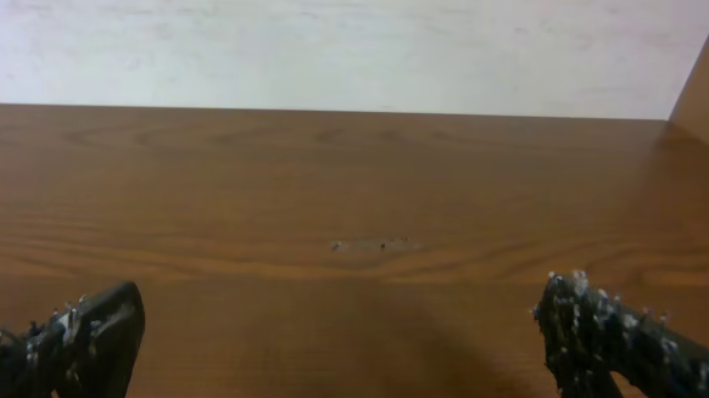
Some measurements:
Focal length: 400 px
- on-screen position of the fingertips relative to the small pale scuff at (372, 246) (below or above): Below.
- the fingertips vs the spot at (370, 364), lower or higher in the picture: Higher.
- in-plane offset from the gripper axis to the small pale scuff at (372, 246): Right by 1.3 in, down by 5.3 in.
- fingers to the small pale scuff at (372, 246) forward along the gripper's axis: 8.9 in.
